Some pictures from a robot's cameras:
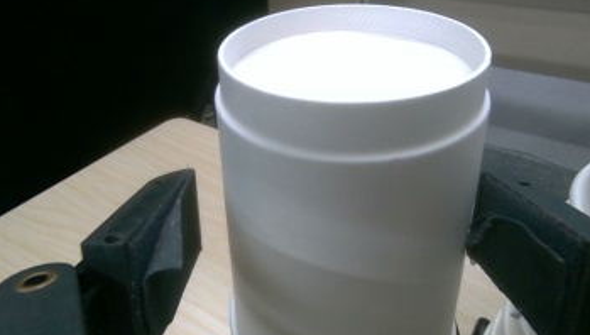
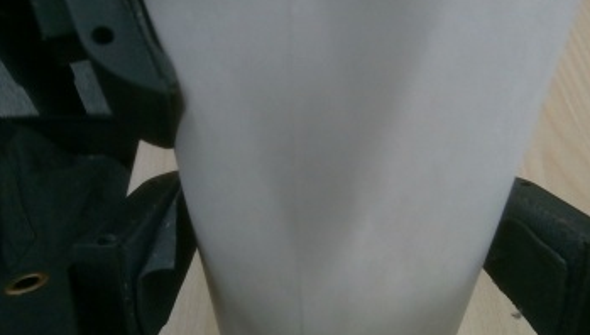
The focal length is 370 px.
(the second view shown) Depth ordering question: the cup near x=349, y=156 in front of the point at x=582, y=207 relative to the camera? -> Yes
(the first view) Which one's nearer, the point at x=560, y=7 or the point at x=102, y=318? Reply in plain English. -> Pretty sure it's the point at x=102, y=318.
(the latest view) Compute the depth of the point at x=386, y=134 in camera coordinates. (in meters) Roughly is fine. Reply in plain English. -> Roughly 0.05 meters from the viewpoint.
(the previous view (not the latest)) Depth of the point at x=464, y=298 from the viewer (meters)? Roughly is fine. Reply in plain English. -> Depth: 0.31 meters.
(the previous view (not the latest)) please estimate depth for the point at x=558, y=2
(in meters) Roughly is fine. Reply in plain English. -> Estimated at 1.02 meters.
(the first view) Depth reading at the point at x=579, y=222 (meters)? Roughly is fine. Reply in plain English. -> About 0.07 meters.
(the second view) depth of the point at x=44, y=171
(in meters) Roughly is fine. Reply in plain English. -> I'd estimate 0.28 meters.
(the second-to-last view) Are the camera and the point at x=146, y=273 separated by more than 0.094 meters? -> No
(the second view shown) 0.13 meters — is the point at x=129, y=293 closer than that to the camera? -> Yes
